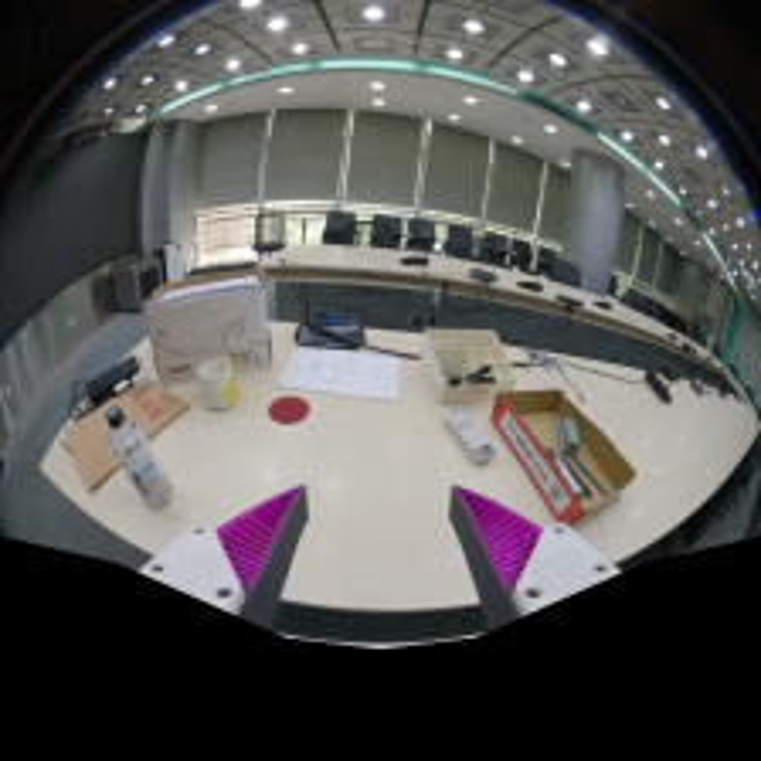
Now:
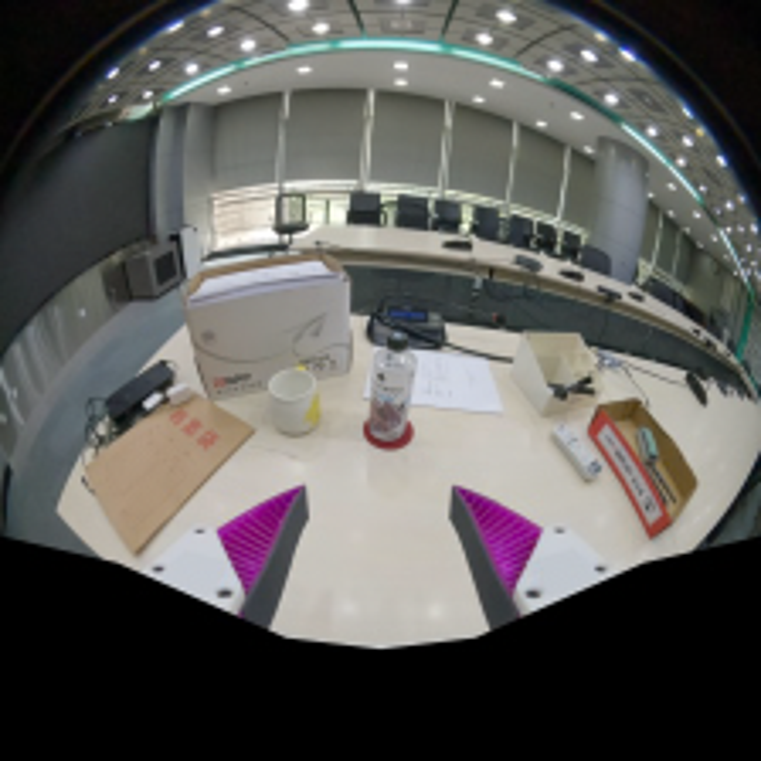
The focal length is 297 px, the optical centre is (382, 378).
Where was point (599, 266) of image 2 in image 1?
[568, 278]
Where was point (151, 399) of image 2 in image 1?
[120, 384]
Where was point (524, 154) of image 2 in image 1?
[501, 171]
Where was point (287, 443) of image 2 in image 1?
[210, 416]
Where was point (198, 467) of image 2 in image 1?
[145, 430]
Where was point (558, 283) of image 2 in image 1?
[512, 293]
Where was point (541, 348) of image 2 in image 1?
[446, 343]
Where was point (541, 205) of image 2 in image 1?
[517, 222]
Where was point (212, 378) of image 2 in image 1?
[164, 368]
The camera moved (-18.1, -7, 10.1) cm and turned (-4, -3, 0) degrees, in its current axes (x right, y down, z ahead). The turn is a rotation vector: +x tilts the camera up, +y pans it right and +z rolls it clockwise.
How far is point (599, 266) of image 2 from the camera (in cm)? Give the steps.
Match in image 1: (568, 278)
Lens distortion: too large to triangulate
Depth by eye ≈ 268.6 cm
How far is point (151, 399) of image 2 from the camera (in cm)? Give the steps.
Match in image 1: (120, 384)
Lens distortion: too large to triangulate
Depth by eye ≈ 49.9 cm
